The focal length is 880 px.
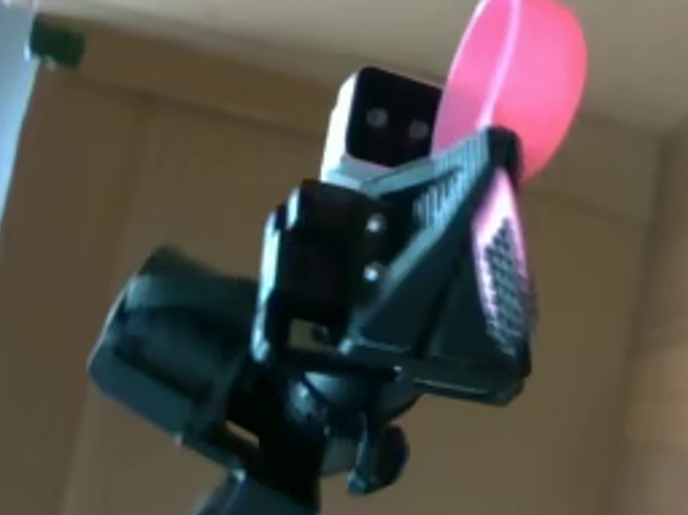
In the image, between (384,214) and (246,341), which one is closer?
(384,214)

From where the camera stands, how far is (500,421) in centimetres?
100.3

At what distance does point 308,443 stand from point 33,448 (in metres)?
0.69

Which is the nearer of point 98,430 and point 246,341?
point 246,341

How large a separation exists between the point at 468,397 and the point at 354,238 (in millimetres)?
69

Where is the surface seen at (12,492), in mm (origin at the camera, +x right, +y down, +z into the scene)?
(-347, 249, 962)

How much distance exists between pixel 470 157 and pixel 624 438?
31.93 inches

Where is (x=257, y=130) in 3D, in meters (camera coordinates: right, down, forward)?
(-0.094, -0.143, 1.012)

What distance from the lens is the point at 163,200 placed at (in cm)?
100.1

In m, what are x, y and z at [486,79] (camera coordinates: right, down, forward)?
(0.054, -0.067, 0.327)

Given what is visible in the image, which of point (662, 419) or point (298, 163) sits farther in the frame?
point (298, 163)

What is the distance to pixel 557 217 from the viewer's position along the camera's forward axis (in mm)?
1027

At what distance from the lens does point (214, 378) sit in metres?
0.37

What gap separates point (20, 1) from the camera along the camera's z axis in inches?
39.76

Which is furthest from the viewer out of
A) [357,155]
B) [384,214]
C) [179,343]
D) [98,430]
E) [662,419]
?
[98,430]

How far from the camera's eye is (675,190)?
97.9 centimetres

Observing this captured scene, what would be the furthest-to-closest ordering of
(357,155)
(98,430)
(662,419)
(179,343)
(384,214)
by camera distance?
(98,430) → (662,419) → (179,343) → (357,155) → (384,214)

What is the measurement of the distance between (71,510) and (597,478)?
58.8 centimetres

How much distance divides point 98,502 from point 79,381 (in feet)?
0.43

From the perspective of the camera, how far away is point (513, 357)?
0.29m

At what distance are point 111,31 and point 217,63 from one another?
12.0cm

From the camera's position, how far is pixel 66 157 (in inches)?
39.53

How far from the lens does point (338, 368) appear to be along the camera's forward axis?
1.016 feet
